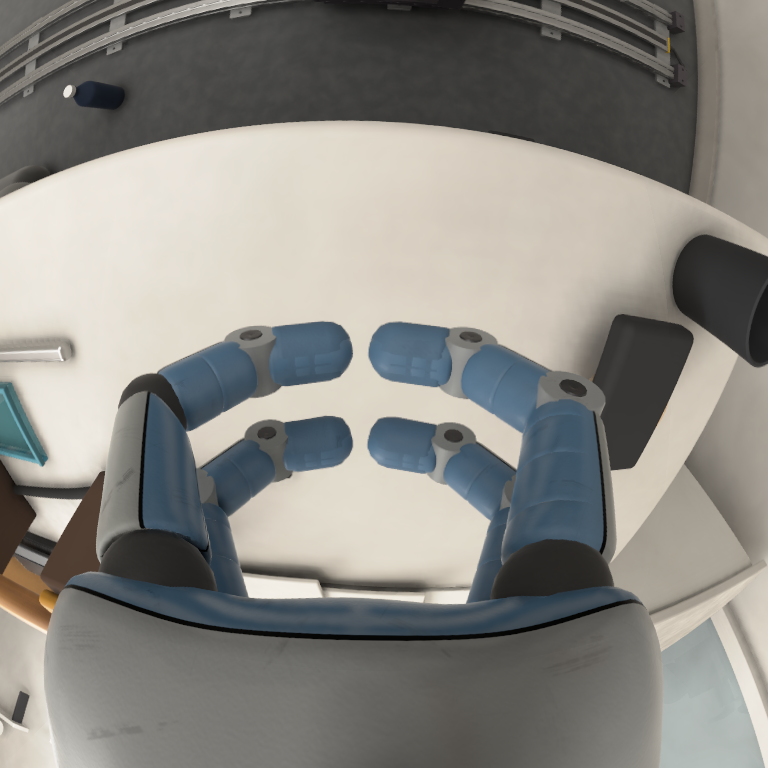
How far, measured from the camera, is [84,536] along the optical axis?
0.256 meters

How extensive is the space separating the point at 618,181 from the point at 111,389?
1.519ft

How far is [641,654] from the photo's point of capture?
0.080ft

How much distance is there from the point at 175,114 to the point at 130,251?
0.879 m

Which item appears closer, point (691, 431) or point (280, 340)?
point (280, 340)

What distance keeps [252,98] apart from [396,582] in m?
1.101

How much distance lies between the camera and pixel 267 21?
57.6 centimetres

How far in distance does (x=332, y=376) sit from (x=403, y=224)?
0.510 ft

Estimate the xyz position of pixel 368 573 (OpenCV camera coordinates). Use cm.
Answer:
(-2.1, 25.2, 44.2)

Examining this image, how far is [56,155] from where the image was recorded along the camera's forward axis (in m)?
0.671

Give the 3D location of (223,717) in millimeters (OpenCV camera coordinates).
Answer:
(-13, 28, 19)

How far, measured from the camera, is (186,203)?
20.4 centimetres

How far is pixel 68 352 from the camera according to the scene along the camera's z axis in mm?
248

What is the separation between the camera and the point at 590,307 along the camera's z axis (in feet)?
0.833

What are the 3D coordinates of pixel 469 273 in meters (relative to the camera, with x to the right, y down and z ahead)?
(0.059, -0.076, 0.240)

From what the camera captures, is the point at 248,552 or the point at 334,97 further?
the point at 334,97

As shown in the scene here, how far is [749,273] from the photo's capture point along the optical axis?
6.07 inches

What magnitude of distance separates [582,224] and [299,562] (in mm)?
475

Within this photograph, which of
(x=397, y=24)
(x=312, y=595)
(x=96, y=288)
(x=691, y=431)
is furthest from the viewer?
(x=397, y=24)

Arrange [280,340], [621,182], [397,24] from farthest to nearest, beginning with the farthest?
[397,24]
[621,182]
[280,340]

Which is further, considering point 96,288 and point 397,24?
point 397,24

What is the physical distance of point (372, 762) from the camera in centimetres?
1.7

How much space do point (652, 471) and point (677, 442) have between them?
50mm
